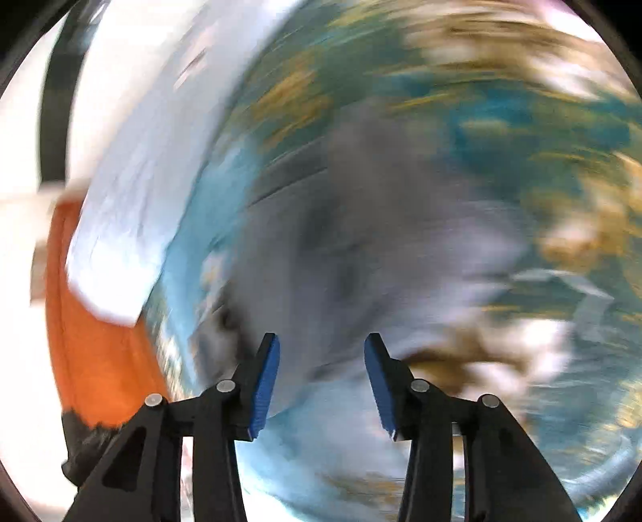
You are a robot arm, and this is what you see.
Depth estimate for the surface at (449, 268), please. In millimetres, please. 130 mm.
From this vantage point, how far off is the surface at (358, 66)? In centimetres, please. 14.8 cm.
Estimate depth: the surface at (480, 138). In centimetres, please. 10.3 cm.
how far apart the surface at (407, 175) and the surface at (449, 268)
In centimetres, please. 6.3 cm.
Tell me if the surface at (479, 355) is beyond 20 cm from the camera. No.
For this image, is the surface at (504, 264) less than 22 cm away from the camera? Yes.
